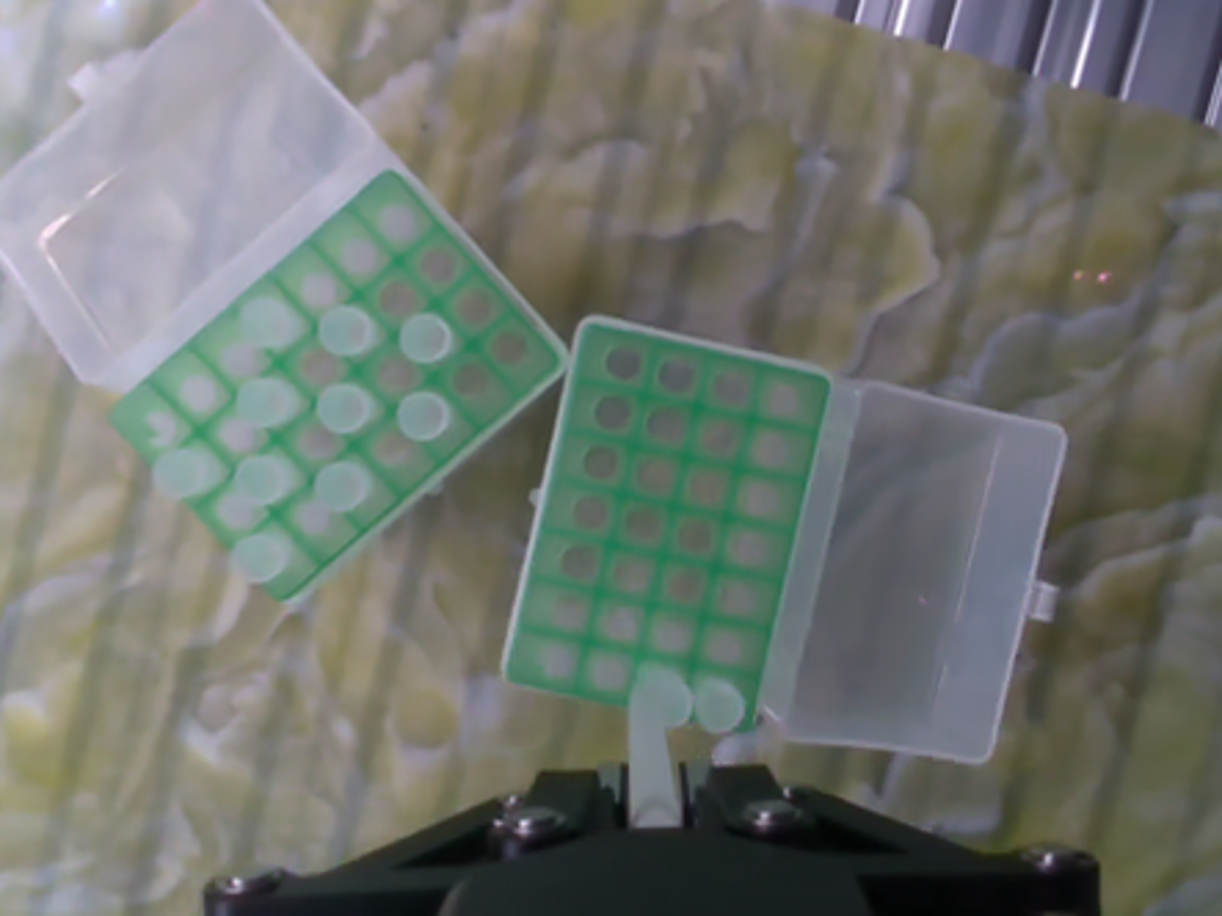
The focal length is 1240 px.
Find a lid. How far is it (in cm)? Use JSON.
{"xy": [917, 591], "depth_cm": 52.2}
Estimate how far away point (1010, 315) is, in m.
0.54
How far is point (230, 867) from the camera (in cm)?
54.5
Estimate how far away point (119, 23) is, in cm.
52.4
